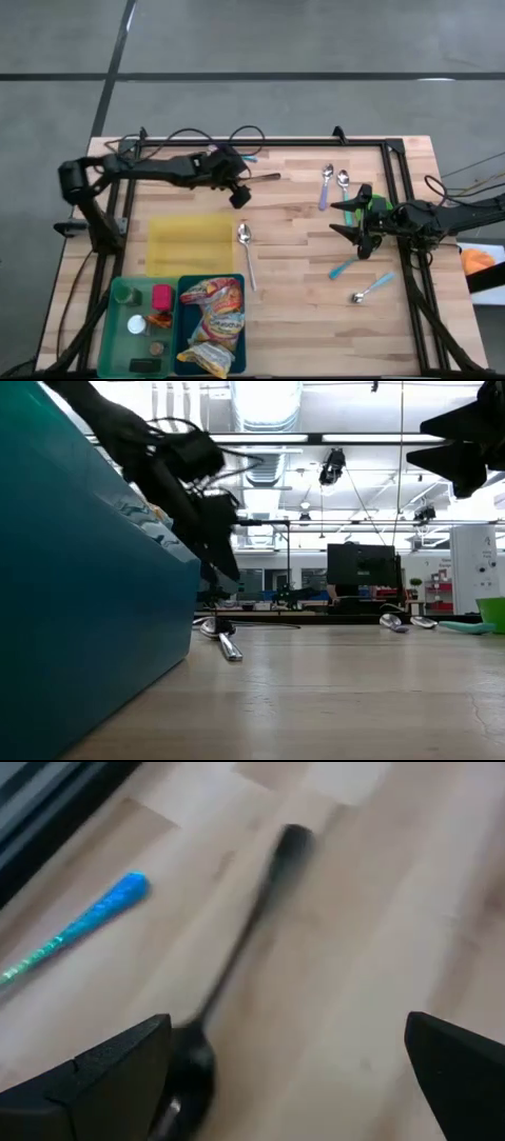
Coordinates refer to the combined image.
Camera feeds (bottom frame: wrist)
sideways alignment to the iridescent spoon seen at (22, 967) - 13.4 cm to the left.
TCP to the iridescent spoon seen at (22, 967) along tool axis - 7.9 cm.
